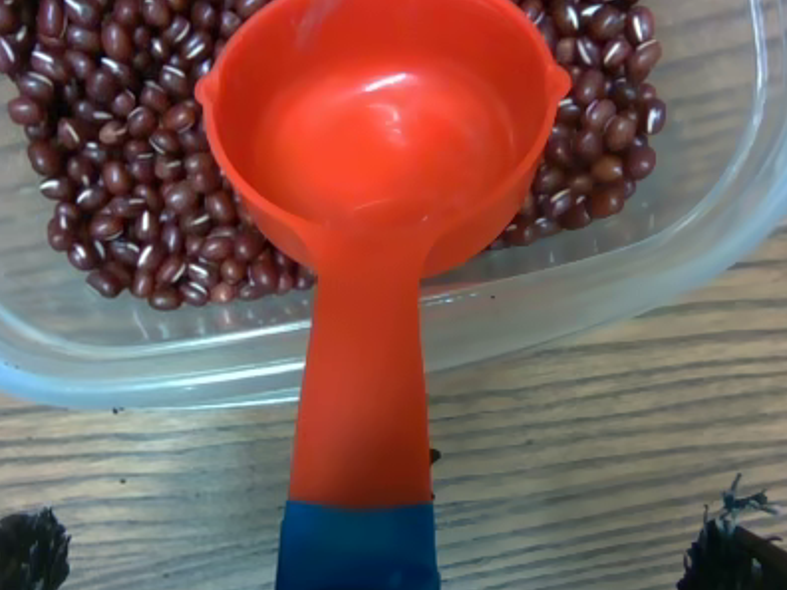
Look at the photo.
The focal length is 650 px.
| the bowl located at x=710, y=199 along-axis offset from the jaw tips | 3.3 centimetres |
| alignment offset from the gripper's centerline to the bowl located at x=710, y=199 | Right 5.4 centimetres; up 4.4 centimetres |
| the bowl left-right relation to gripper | Right |
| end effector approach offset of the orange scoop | 6.5 centimetres |
